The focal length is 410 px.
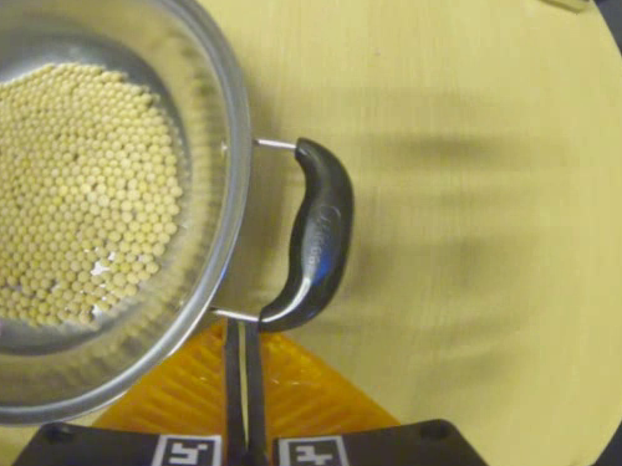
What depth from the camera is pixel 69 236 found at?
19.2cm

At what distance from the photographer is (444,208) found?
0.230 m

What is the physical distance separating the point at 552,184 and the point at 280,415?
243 mm

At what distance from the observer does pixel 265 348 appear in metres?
0.129

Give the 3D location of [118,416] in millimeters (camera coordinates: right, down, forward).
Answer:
(-45, 55, 83)

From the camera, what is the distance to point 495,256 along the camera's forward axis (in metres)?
0.227

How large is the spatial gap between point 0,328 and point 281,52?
26.9 centimetres

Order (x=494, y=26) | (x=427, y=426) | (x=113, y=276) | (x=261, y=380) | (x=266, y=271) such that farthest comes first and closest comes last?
1. (x=494, y=26)
2. (x=266, y=271)
3. (x=113, y=276)
4. (x=261, y=380)
5. (x=427, y=426)

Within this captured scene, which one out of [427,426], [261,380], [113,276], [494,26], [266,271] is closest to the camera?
[427,426]

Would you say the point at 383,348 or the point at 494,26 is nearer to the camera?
the point at 383,348

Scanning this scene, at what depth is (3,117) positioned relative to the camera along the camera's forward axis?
0.631ft

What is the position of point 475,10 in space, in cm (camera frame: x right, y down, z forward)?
(14.9, -20.0, 26.8)

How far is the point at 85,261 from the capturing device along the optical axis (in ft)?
0.625

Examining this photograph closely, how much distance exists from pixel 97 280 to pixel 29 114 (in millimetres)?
130

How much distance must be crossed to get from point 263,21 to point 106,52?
11.6 centimetres

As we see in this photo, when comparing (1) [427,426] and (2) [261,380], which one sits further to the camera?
(2) [261,380]

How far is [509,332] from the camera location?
0.714ft

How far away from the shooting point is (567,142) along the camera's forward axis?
0.249m

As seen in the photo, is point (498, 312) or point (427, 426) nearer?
point (427, 426)

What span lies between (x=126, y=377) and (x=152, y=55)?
18.7 cm

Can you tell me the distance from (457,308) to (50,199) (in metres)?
0.244

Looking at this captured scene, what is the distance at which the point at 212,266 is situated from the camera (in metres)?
0.142

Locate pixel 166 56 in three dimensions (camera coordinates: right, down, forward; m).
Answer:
(-0.076, -0.106, 0.184)
